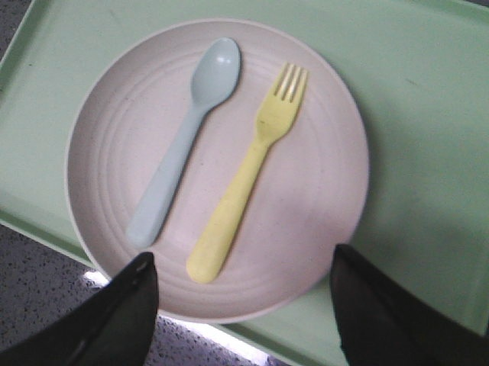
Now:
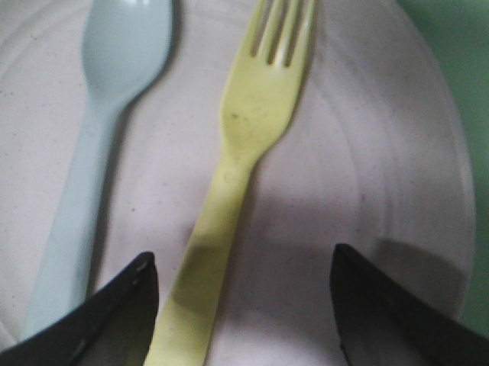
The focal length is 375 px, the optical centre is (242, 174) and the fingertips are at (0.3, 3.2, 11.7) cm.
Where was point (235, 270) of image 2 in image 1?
[251, 201]
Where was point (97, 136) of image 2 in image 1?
[192, 122]
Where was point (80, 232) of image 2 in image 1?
[175, 169]
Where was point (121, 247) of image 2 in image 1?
[192, 182]
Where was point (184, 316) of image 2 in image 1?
[219, 222]
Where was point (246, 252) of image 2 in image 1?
[258, 192]
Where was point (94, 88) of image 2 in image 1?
[194, 99]
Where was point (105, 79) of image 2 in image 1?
[200, 96]
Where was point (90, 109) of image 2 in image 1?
[191, 109]
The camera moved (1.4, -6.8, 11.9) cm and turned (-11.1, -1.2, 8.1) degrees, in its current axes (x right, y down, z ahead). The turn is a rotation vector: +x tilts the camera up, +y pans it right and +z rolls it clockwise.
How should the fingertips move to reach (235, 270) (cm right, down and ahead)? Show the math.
Same point in image 1: (251, 201)
Lens distortion: small
With the camera's turn undone = (251, 201) rotated by (11.1, 1.2, -8.1) degrees = (258, 126)
Disparity in y = 126 - 270 = -144 px
Pixels from centre = 126 - 174 = -48 px
Depth = (focal length × move down - pixels from centre × move ahead) / disparity = (375 × (-6.8) - (-48) × 11.9) / (-144) = (-2550 - (-571.2)) / (-144) = -1978.8 / (-144) = 13.7 cm
Right of the camera = (x - centre x) × depth / focal length = (235 - 242) × 13.7 / 375 = -0.3 cm
Down from the camera = (y - centre y) × depth / focal length = (270 - 174) × 13.7 / 375 = 3.5 cm
From the fingertips = (right, down, depth) - fingertips = (-0.3, 3.5, 13.7) - (0.3, 3.2, 11.7) = (-0.6, 0.3, 2.0) cm
Would the fingertips close on that exact spot? no
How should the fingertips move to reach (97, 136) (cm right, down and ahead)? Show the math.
Same point in image 1: (192, 122)
Lens distortion: small
With the camera's turn undone = (192, 122) rotated by (11.1, 1.2, -8.1) degrees = (185, 53)
Disparity in x = 185 - 97 = 88 px
Pixels from centre = 185 - 242 = -57 px
Depth = (focal length × move right - pixels from centre × move ahead) / disparity = (375 × 1.4 - (-57) × 11.9) / 88 = (525 - (-678.3)) / 88 = 1203.3 / 88 = 13.7 cm
Right of the camera = (x - centre x) × depth / focal length = (97 - 242) × 13.7 / 375 = -5.3 cm
Down from the camera = (y - centre y) × depth / focal length = (136 - 174) × 13.7 / 375 = -1.4 cm
From the fingertips = (right, down, depth) - fingertips = (-5.3, -1.4, 13.7) - (0.3, 3.2, 11.7) = (-5.6, -4.6, 2.0) cm
Would the fingertips close on that exact spot? no
